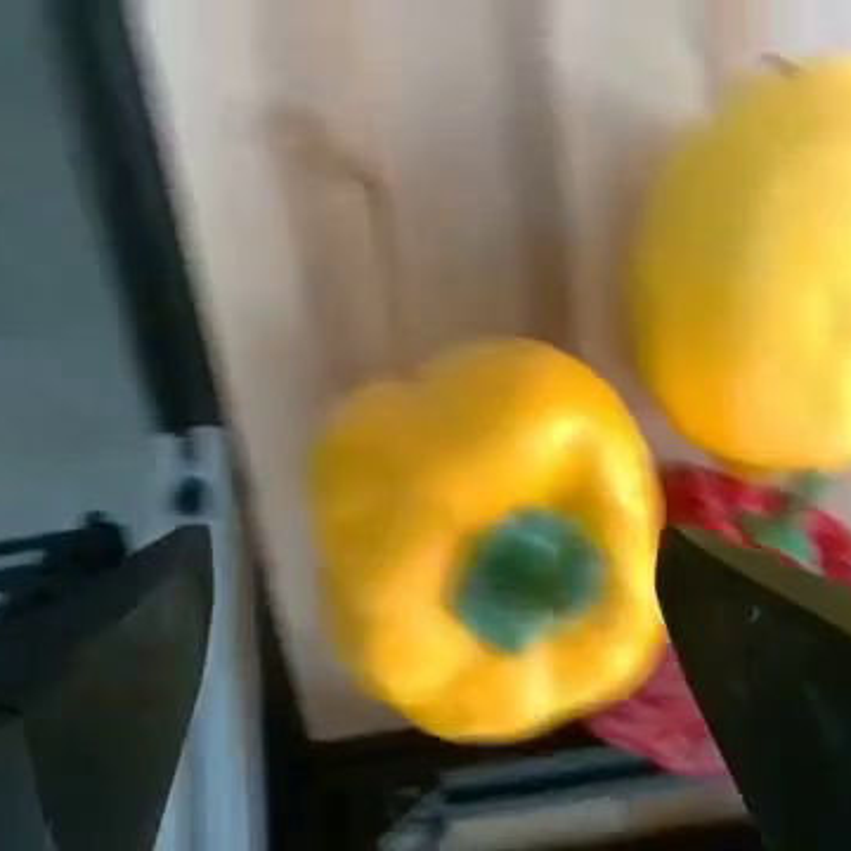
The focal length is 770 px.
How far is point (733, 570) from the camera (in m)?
0.088
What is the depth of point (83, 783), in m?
0.068
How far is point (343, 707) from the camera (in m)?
0.235
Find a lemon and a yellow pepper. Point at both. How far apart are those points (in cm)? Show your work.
Lemon: at (811, 261), depth ≈ 13.7 cm
Yellow pepper: at (488, 542), depth ≈ 13.8 cm
Difference across the image ≈ 7.7 cm
Depth difference = 13.8 - 13.7 = 0.1 cm
Straight-line distance = √(difference across the image² + depth difference²) = √(7.7² + 0.1²) = 7.7 cm
